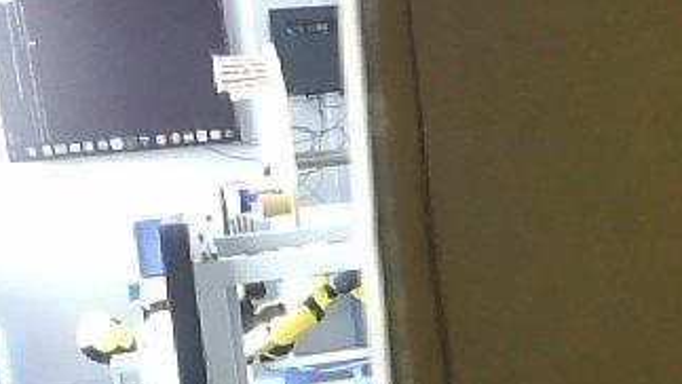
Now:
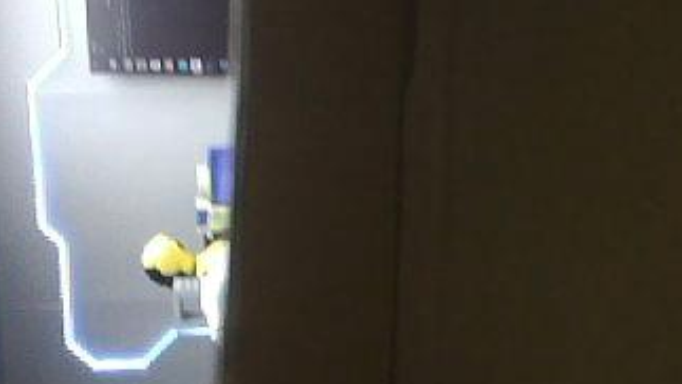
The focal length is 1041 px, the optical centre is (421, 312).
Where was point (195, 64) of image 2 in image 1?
[115, 142]
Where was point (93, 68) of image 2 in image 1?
[13, 159]
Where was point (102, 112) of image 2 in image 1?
[25, 196]
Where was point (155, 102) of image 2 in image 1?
[78, 182]
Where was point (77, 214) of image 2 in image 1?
[8, 303]
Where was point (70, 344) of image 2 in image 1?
out of view
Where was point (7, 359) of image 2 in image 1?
out of view
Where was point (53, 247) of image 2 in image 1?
out of view
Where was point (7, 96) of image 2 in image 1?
out of view
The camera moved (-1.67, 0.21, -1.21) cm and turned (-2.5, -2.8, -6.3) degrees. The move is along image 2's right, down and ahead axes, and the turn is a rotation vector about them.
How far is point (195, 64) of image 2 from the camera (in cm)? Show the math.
In image 1: (115, 142)
Lens distortion: small
Corrected for the turn = (115, 142) rotated by (2.5, 2.8, 6.3) degrees = (190, 68)
Disparity in x = 190 - 195 = -5 px, too small to triangulate
Estimated depth ≈ 512.6 cm
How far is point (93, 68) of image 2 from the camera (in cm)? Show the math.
In image 1: (13, 159)
Lens distortion: small
Corrected for the turn = (13, 159) rotated by (2.5, 2.8, 6.3) degrees = (89, 75)
Disparity in y = 75 - 68 = 7 px, too small to triangulate
Estimated depth ≈ 511.7 cm
